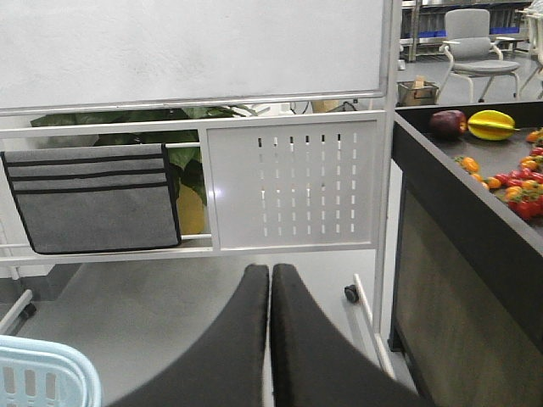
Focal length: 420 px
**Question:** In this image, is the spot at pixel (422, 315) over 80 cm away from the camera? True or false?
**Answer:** true

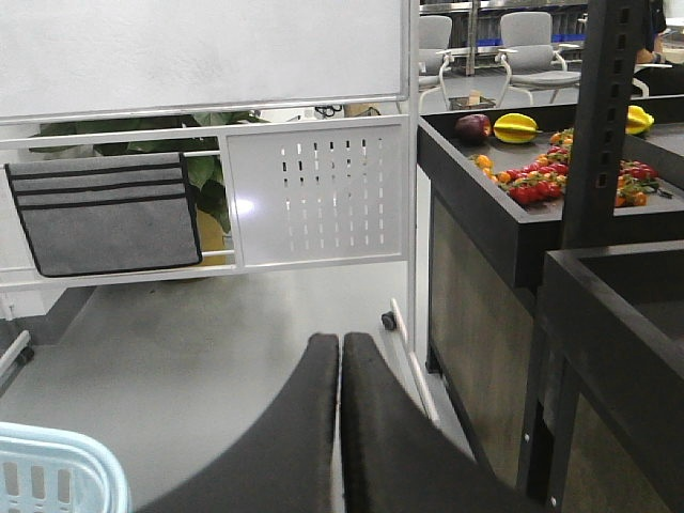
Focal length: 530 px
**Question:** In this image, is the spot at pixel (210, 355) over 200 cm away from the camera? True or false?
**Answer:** false

